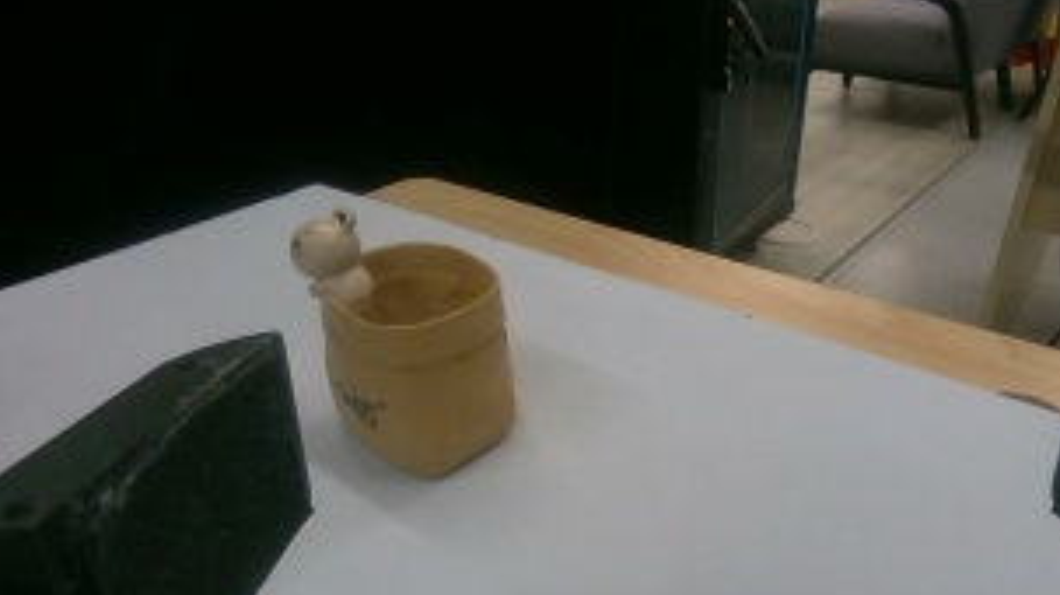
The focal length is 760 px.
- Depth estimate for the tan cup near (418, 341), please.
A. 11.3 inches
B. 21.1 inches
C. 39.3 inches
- A
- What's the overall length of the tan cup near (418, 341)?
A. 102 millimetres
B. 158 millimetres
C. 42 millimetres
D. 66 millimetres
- A
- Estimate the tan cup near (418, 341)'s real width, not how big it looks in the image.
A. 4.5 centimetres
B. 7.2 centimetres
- B
